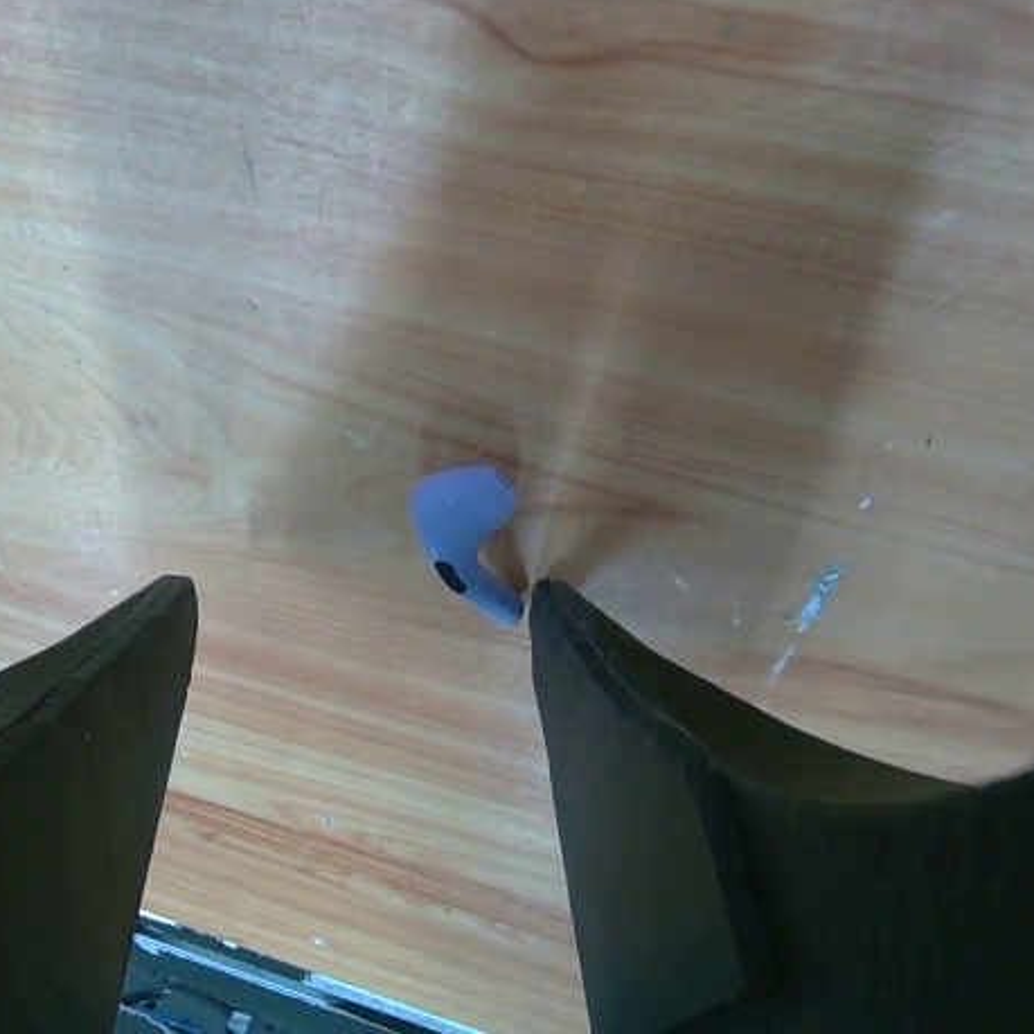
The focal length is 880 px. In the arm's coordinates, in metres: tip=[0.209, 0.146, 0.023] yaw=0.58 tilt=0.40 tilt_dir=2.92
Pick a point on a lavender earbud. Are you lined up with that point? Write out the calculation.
Lavender earbud: at (462, 505)
Spot straight below the gripper: (381, 562)
Error right in the picture ≈ 0.015 m
Error up in the picture ≈ 0.020 m
Picture right, in the arm's axes = (cos(yaw), sin(yaw)) = (cos(0.58), sin(0.58)) = (0.836, 0.548)
Picture up, in the arm's axes = (-sin(yaw), cos(yaw)) = (-0.548, 0.836)
Move = error right × picture right + error up × picture up = 0.015 × (0.836, 0.548) + 0.020 × (-0.548, 0.836) = (0.002, 0.025) m
New position = tip + move = (0.209, 0.146) + (0.002, 0.025) = (0.211, 0.171) m
Distance to move = √(0.002² + 0.025²) = 0.025 m
Lined up (within 0.02 m)? 0.025 ≥ 0.02, so no
